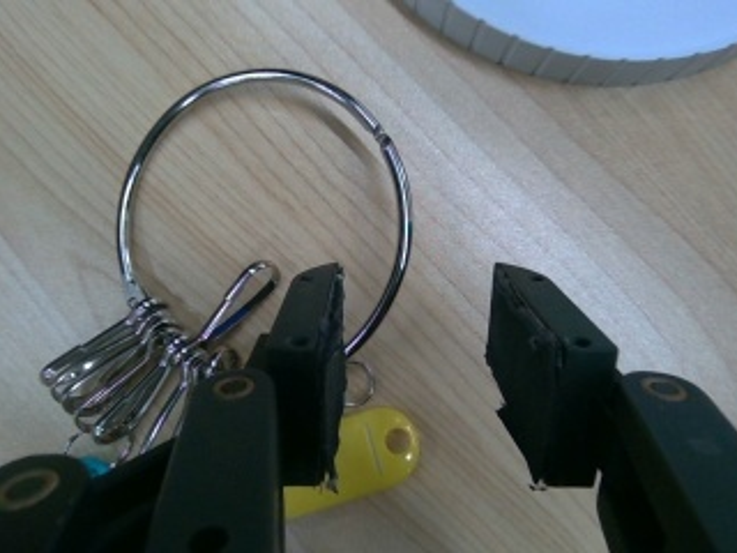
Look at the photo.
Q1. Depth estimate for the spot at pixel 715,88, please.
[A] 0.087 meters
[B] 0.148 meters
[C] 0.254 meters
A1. [B] 0.148 meters

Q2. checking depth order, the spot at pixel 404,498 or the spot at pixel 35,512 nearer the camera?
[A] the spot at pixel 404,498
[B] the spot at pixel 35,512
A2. [B] the spot at pixel 35,512

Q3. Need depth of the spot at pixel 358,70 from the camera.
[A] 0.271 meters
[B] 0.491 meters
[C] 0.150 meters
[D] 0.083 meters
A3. [C] 0.150 meters

